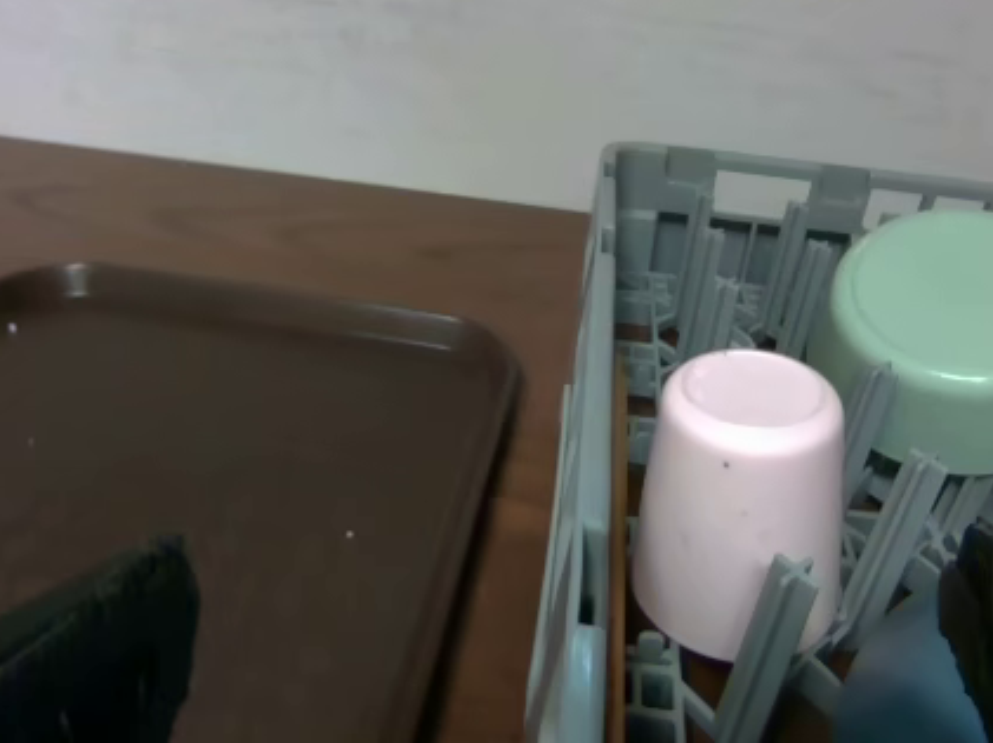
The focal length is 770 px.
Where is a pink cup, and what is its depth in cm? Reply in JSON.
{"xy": [744, 463], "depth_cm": 22.5}
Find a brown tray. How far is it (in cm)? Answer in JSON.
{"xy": [116, 404], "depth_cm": 36.6}
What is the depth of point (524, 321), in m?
0.473
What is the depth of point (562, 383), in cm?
42.2
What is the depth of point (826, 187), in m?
0.461
